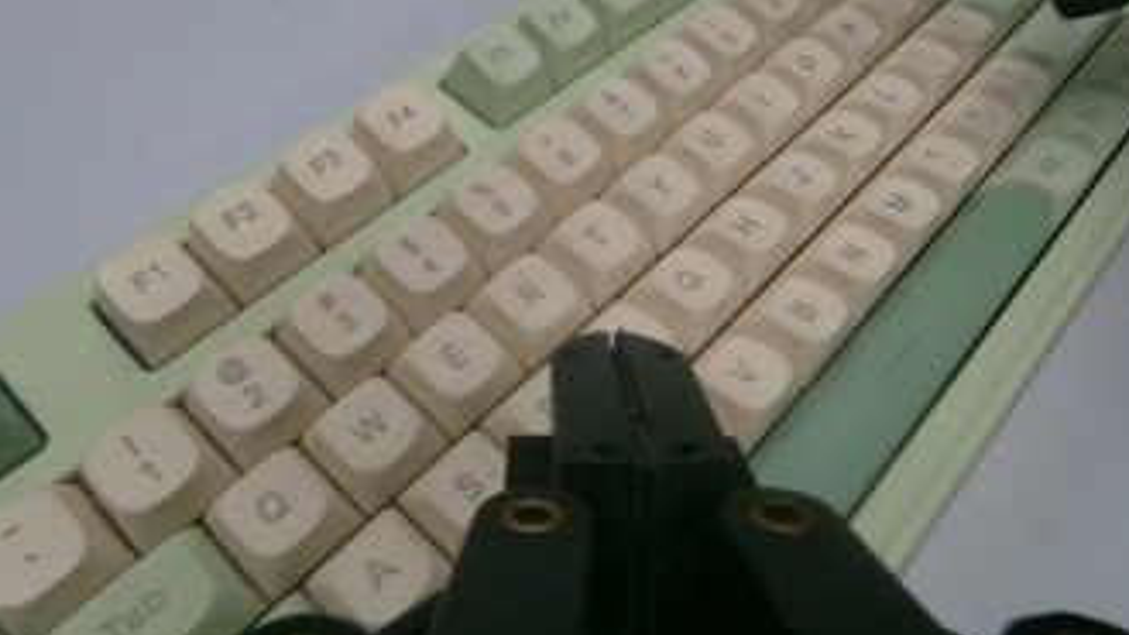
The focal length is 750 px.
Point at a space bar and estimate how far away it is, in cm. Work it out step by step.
Position in the image: (832, 444)
Opposite edges: (870, 315), (947, 378)
Size in the image = √((947 − 870)² + (378 − 315)²) = 99 px
Physical size ≈ 1.7 cm
Distance from the camera = focal length × physical size / size in the image = 750 × 1.7 / 99 = 12.9 cm
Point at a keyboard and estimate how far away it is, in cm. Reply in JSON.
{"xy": [790, 156], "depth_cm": 15.7}
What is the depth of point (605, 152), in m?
0.15
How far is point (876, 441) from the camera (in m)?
0.12
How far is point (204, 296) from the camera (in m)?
0.13
